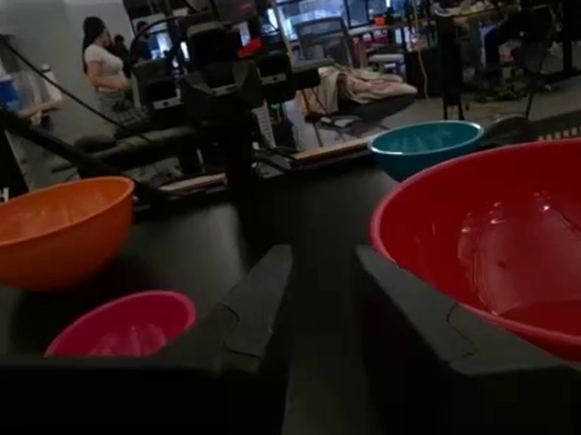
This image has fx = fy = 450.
1. how far is the red bowl at (558, 232) off the gripper centerline, left or right?
right: 0.192 m
2. In this camera frame, is the pink bowl at (136, 323) above or below where the gripper is pointing, i.e. should it move up or down?
down
3. How far must I push the gripper forward so the fingertips line up with the red bowl at (558, 232)?
0.196 m
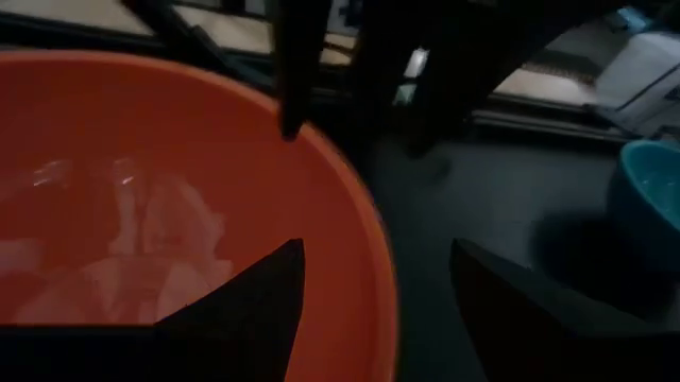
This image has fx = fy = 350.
4. how far is the blue bowl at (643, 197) off the gripper centerline, left or right?
right: 0.230 m
5. How far must I push the gripper forward so the fingertips line up with the blue bowl?
0.160 m
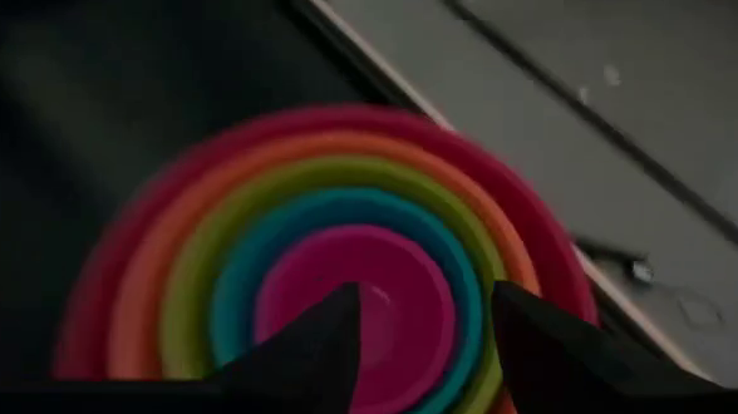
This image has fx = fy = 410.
6. how far is the pink bowl at (359, 252) off the gripper centerline, left or right?
left: 0.027 m
7. How far must I push the gripper forward so the fingertips line up with the pink bowl at (359, 252)?
0.135 m
